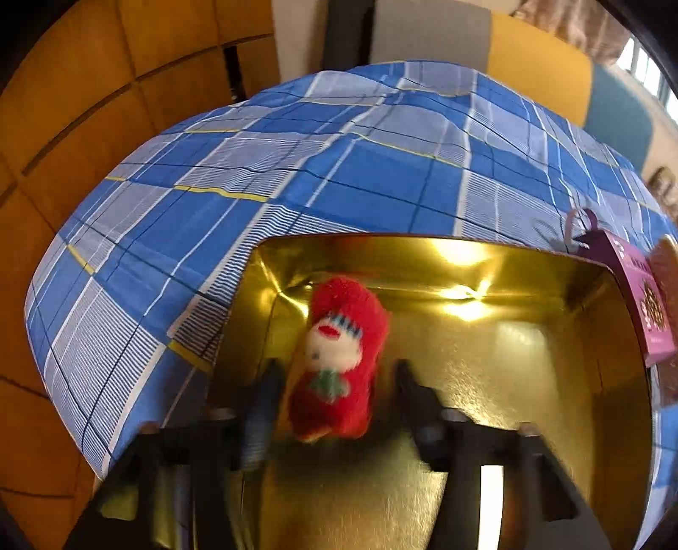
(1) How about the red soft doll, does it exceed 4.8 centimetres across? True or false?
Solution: False
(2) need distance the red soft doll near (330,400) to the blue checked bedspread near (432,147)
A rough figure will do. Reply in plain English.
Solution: The segment joining the red soft doll near (330,400) and the blue checked bedspread near (432,147) has a length of 32 centimetres.
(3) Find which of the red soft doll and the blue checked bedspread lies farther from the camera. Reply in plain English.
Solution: Of the red soft doll and the blue checked bedspread, the more remote from the camera is the blue checked bedspread.
